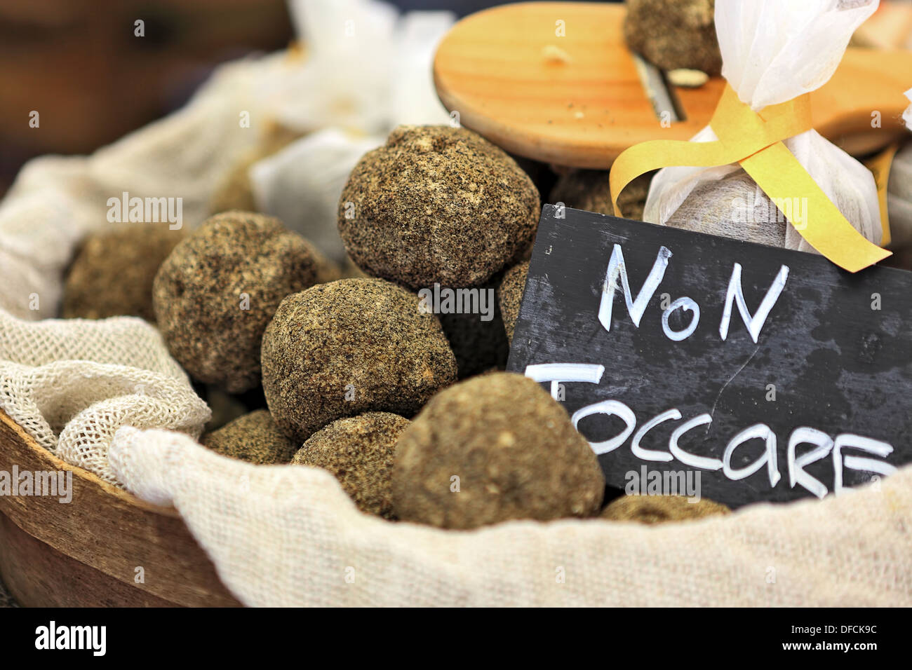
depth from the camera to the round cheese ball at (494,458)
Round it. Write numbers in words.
forty-four centimetres
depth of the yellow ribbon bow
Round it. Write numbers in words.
fifty-two centimetres
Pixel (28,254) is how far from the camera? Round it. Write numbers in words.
sixty-four centimetres
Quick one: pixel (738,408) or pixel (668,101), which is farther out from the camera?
pixel (668,101)
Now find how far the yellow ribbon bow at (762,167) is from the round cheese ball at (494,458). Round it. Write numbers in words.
eighteen centimetres
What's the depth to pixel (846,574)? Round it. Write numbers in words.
forty-four centimetres
